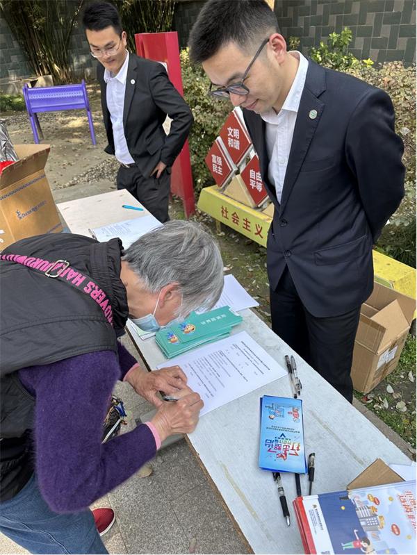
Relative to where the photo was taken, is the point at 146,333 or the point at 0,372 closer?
the point at 0,372

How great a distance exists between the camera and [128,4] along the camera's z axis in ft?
32.7

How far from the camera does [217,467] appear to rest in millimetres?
1096

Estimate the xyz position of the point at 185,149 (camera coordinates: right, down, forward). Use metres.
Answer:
(-0.25, -1.37, 4.16)

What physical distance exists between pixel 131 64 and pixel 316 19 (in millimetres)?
4847

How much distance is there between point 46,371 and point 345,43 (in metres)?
5.09

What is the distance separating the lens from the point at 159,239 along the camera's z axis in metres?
1.13

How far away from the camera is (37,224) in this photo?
300 cm

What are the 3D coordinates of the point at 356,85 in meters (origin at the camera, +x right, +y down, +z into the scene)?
(0.50, -0.64, 1.30)

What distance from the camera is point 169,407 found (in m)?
1.20

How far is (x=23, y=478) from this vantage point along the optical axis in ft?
3.62

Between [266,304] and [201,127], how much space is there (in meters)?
2.33

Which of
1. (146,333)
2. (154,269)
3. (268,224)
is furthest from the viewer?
(268,224)

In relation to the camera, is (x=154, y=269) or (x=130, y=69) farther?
(x=130, y=69)

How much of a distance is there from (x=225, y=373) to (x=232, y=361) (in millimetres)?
68

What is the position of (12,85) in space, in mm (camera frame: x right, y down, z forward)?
(-5548, -5440, 11016)

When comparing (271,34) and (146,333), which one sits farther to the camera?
(146,333)

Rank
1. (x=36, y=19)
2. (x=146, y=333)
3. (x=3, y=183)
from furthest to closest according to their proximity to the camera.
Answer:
(x=36, y=19), (x=3, y=183), (x=146, y=333)

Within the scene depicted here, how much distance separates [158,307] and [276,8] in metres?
7.42

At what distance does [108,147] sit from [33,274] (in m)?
2.59

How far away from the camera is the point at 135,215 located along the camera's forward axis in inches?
102

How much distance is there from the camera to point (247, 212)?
352cm

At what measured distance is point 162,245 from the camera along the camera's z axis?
3.64 ft
